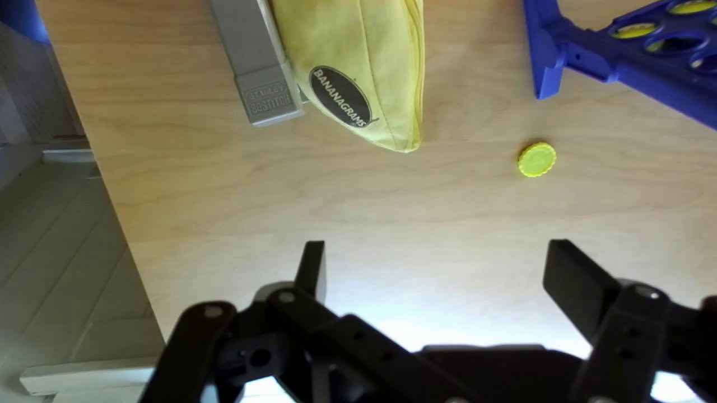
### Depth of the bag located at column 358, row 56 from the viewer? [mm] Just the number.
245

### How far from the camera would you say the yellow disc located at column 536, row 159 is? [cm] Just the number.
35.6

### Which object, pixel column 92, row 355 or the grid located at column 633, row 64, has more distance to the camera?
pixel column 92, row 355

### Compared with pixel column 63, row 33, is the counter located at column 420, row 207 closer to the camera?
nope

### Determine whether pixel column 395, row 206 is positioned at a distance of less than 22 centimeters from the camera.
nope

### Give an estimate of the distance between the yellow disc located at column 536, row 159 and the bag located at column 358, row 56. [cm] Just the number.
19.6

